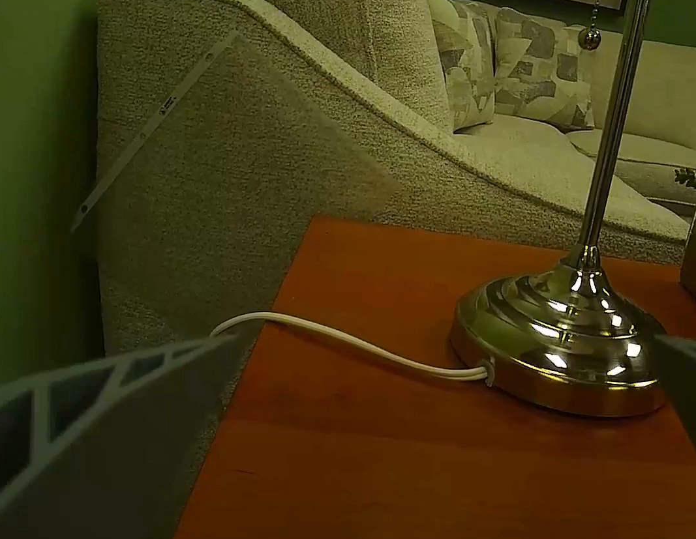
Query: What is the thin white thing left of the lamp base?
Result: A power cord
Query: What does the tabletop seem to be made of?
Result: It seems to be made of wood.
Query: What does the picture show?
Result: A shiny metal lamp stands on a reddish-brown wooden table, with a clear plastic sheet beside it and a light-colored sofa with patterned pillows behind.
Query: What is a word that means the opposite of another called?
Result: It is called an antonym.
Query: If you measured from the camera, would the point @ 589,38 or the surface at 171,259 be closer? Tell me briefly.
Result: Going with the surface at 171,259.
